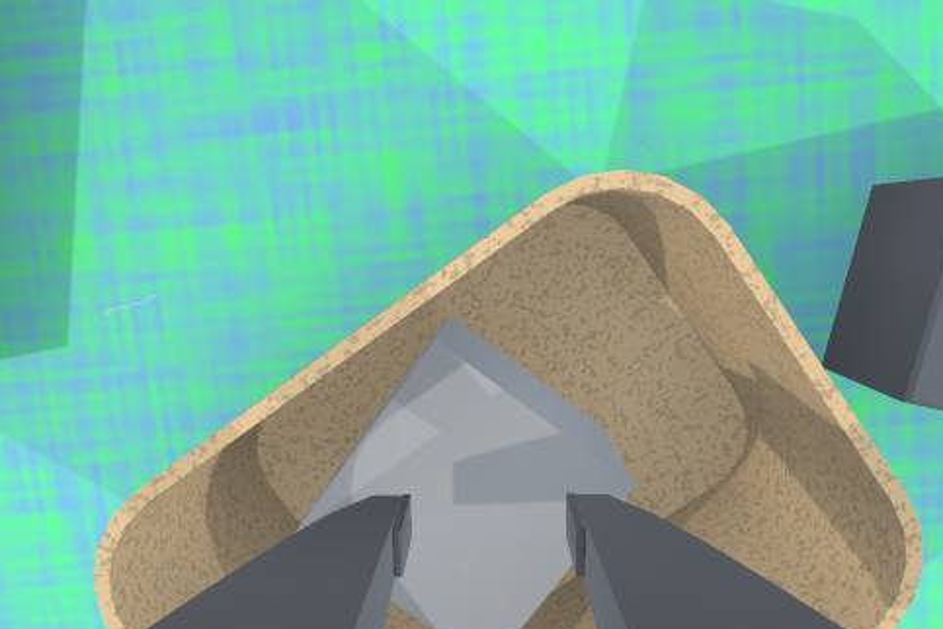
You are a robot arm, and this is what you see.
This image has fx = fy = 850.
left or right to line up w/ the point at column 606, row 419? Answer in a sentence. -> It's right for the point at column 606, row 419.
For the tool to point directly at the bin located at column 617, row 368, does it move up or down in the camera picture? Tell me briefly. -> Up.
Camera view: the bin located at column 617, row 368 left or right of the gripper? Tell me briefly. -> Should be right.
